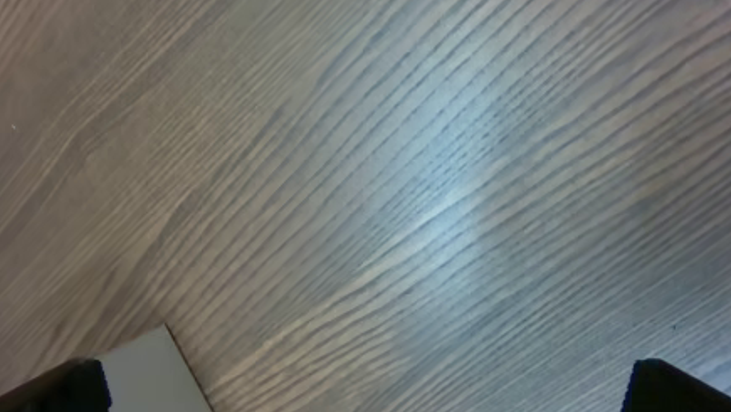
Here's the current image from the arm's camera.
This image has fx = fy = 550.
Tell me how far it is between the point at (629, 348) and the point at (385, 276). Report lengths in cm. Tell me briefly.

approx 15.3 centimetres

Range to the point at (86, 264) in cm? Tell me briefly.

Approximately 43.9 centimetres.

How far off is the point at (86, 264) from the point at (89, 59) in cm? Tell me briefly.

Looks like 16.4 centimetres.

